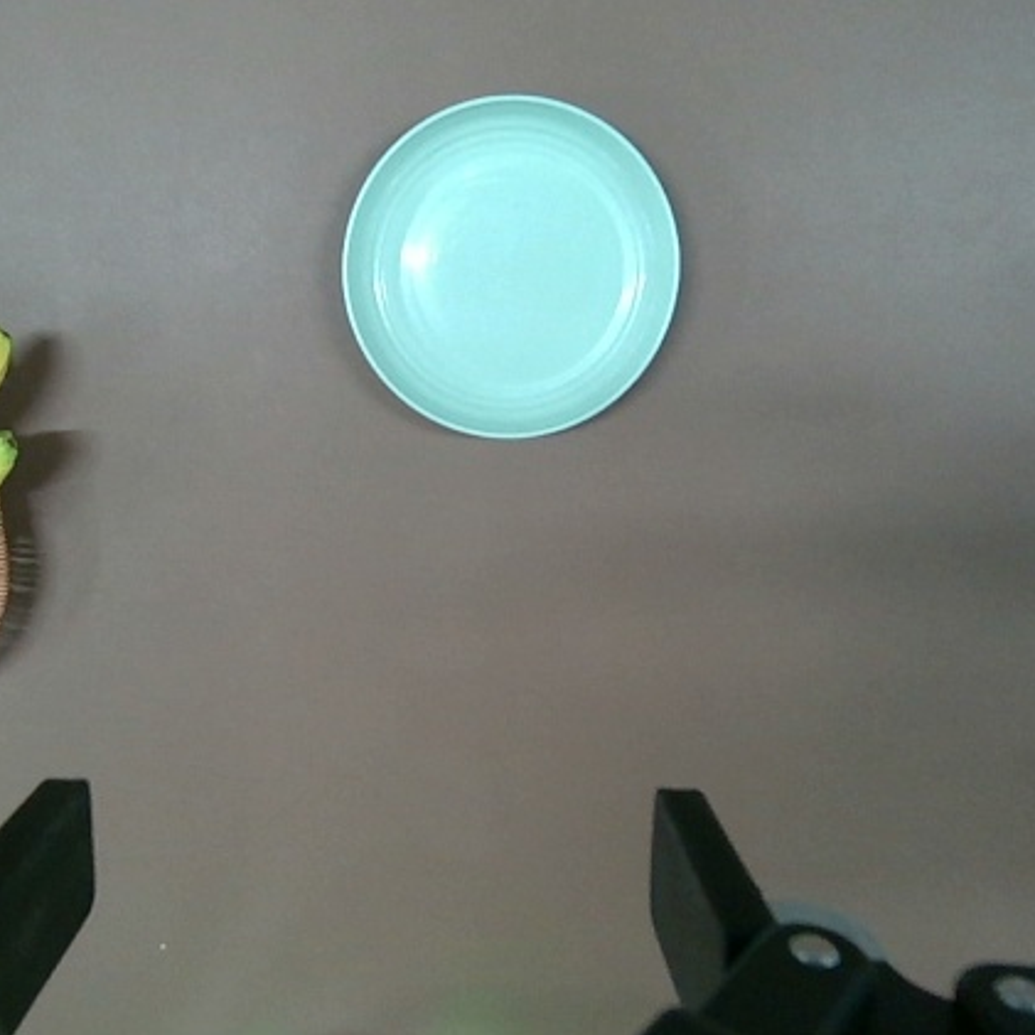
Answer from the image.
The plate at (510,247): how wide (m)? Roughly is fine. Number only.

0.20

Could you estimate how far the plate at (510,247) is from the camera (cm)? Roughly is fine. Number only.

58

